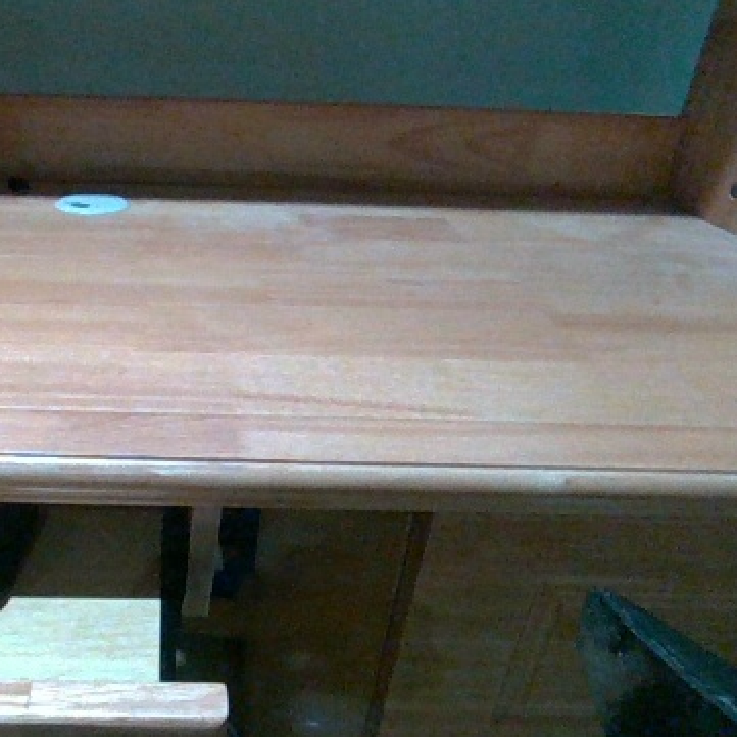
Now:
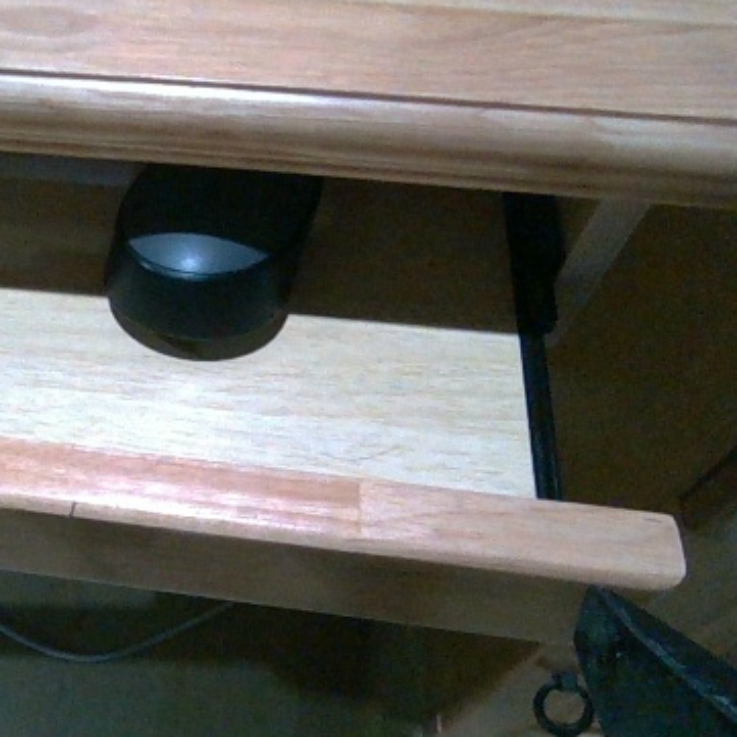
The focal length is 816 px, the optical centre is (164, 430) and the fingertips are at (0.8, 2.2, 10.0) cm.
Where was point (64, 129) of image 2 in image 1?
out of view
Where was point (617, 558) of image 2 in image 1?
[188, 709]
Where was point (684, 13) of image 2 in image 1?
[204, 410]
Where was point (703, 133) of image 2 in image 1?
[204, 466]
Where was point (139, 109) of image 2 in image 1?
out of view
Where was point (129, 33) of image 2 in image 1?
out of view
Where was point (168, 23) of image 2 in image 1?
out of view
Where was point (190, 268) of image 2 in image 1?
out of view
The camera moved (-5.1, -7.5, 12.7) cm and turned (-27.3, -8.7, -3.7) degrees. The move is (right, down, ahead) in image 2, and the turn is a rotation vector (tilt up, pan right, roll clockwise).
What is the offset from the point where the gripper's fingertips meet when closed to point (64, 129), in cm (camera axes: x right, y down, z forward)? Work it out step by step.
Match in image 1: out of view, so can't triangulate
Depth ≈ 20.7 cm
Right of the camera = (x - centre x) * depth / focal length = (64 - 164) * 20.7 / 816 = -2.5 cm
Down from the camera = (y - centre y) * depth / focal length = (129 - 430) * 20.7 / 816 = -7.6 cm
From the fingertips = (right, down, depth) - fingertips = (-2.5, -7.6, 20.7) - (0.8, 2.2, 10.0) = (-3.3, -9.8, 10.7) cm
Between the fingers? no
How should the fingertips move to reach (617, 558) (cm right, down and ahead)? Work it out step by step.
Match in image 1: (188, 709)
Lens distortion: small
Corrected for the turn = (188, 709) rotated by (27.3, 8.7, 3.7) degrees = (307, 315)
Disparity in x = 307 - 617 = -310 px
Pixels from centre = 307 - 164 = 143 px
Depth = (focal length * move right - pixels from centre * move ahead) / disparity = (816 * (-5.1) - 143 * 12.7) / (-310) = (-4161.6 - 1816.1) / (-310) = -5977.7 / (-310) = 19.3 cm
Right of the camera = (x - centre x) * depth / focal length = (617 - 164) * 19.3 / 816 = 10.7 cm
Down from the camera = (y - centre y) * depth / focal length = (558 - 430) * 19.3 / 816 = 3.0 cm
From the fingertips = (right, down, depth) - fingertips = (10.7, 3.0, 19.3) - (0.8, 2.2, 10.0) = (9.9, 0.8, 9.3) cm
Between the fingers? no
